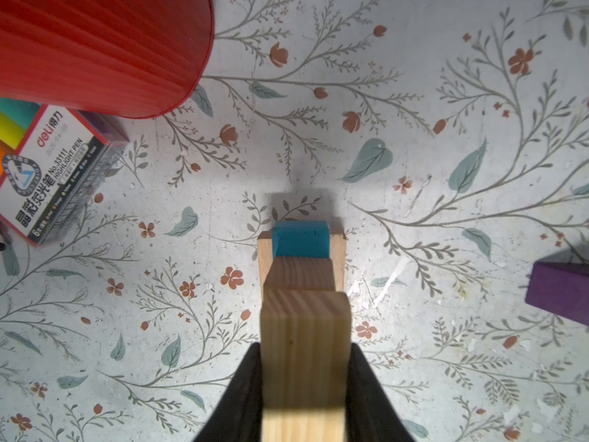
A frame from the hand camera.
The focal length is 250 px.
(1) Tell me the along-axis distance from the gripper's tips to the teal-blue block at (312, 241). Answer in a sentence.
Solution: Counting only the direction the gripper points, the teal-blue block at (312, 241) is ahead of the jaw tips by 4.2 cm.
(2) How far do the arm's fingertips sit from the purple block at (587, 293)? Reply in plain English.
Solution: Distance from the fingertips to the purple block at (587, 293): 17.6 cm.
(3) Give the two-axis move, ignoring depth, that centers the gripper on the teal-blue block at (312, 241). Answer in a sentence.
Solution: Relative to where the gripper currently aims, the teal-blue block at (312, 241) lies 0.5 cm right and 2.2 cm up.
